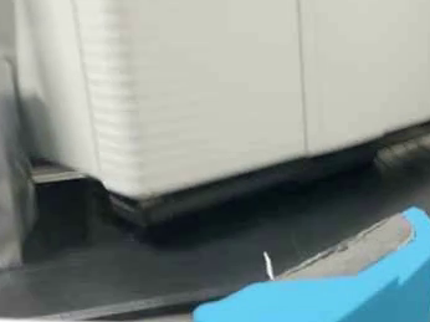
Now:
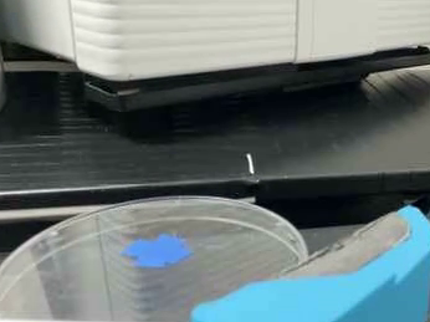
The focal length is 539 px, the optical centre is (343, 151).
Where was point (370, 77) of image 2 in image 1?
[382, 153]
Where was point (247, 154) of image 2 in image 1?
[265, 253]
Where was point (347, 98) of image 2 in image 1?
[360, 179]
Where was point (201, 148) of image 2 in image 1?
[222, 252]
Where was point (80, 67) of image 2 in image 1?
[105, 186]
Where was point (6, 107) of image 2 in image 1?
[38, 221]
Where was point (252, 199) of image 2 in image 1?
hidden
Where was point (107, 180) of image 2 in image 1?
[134, 297]
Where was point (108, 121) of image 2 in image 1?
[133, 228]
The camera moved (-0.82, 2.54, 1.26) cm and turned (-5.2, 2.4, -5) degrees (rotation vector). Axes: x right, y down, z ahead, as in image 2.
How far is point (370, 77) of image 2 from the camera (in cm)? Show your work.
Match in image 1: (382, 153)
Lens distortion: small
Without the rotation = (382, 153) rotated by (5.2, -2.4, 5) degrees = (361, 106)
Shift in y = 106 - 77 = 29 px
Pixels from centre = 106 - 151 = -45 px
Depth = (focal length · move down - pixels from centre · move ahead) / shift = (539 · 2.54 - (-45) · 1.26) / 29 = (1369.06 - (-56.7)) / 29 = 1425.76 / 29 = 49.2 cm
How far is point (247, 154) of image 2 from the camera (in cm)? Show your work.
Match in image 1: (265, 253)
Lens distortion: small
Without the rotation = (265, 253) rotated by (5.2, -2.4, 5) degrees = (236, 196)
Shift in y = 196 - 154 = 42 px
Pixels from centre = 196 - 151 = 45 px
Depth = (focal length · move down - pixels from centre · move ahead) / shift = (539 · 2.54 - 45 · 1.26) / 42 = (1369.06 - 56.7) / 42 = 1312.36 / 42 = 31.2 cm
